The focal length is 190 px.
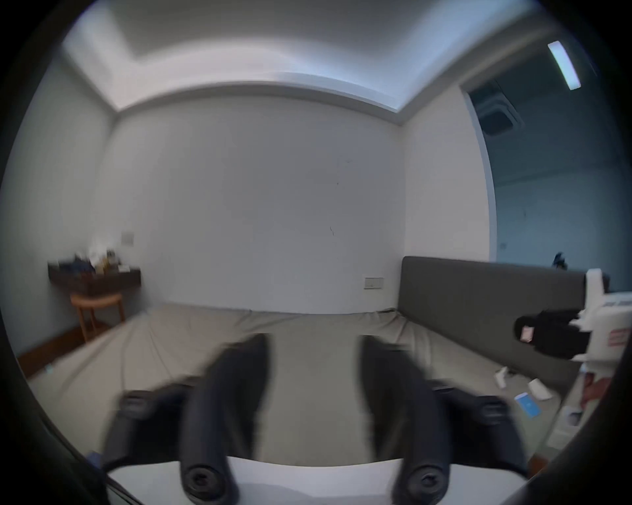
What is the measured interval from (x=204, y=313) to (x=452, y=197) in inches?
74.32

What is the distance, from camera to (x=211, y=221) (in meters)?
1.245

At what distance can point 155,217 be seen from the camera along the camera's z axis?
114.2 centimetres

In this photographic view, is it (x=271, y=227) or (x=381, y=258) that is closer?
(x=271, y=227)

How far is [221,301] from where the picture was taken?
1.273 meters

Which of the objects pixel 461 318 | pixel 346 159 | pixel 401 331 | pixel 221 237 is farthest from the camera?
pixel 346 159

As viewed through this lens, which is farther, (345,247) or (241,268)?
(345,247)

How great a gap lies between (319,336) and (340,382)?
42.1cm

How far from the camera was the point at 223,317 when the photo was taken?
111.9 centimetres

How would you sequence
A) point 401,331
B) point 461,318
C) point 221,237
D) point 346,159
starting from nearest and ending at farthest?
point 461,318, point 401,331, point 221,237, point 346,159

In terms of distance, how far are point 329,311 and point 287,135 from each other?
146.6 cm

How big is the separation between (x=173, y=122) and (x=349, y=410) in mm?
2304

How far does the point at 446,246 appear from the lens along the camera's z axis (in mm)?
1072

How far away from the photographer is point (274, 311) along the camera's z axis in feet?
4.434

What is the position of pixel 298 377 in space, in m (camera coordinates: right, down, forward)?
(-0.071, 0.492, 0.638)

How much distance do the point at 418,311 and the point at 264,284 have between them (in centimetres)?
117.1

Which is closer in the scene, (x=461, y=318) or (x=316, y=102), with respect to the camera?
(x=461, y=318)

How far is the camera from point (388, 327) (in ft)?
3.802

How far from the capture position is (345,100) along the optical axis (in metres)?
1.306

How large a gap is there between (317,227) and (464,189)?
1.076 meters

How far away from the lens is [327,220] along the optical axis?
1411mm

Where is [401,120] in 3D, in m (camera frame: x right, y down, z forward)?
(0.846, -1.329, 1.444)

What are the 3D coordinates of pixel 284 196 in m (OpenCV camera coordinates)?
(-0.237, -0.426, 1.345)
